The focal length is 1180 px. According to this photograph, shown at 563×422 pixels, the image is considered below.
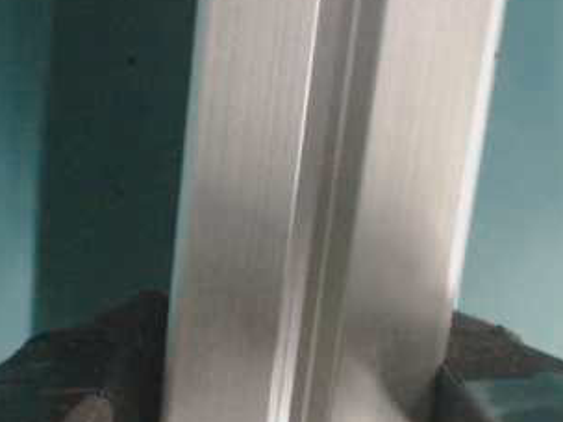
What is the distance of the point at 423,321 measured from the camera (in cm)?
12.2

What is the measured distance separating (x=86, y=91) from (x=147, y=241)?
0.03 metres

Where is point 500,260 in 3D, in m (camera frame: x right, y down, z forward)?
(0.035, 0.008, 0.185)

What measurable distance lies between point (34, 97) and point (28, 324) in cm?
3.6

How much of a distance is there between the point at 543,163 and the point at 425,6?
0.07 metres

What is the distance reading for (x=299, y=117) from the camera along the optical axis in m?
0.12

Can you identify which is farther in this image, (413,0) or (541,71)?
(541,71)

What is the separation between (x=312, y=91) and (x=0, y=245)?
0.08 meters

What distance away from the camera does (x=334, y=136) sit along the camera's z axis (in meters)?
0.12

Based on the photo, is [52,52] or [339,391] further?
[52,52]

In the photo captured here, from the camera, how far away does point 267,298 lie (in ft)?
0.40

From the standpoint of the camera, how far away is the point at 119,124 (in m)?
0.17

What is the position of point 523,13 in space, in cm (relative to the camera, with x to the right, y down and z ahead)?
(3.6, -2.9, 17.5)

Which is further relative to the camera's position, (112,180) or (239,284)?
(112,180)

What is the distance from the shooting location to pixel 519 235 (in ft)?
0.60

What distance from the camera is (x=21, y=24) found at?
172mm

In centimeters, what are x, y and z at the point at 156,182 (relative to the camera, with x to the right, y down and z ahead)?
(-1.9, -0.4, 17.7)

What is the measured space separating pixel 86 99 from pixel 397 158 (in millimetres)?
70

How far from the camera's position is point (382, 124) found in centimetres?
11.7

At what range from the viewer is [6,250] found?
0.590 ft

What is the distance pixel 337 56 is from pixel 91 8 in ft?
0.21
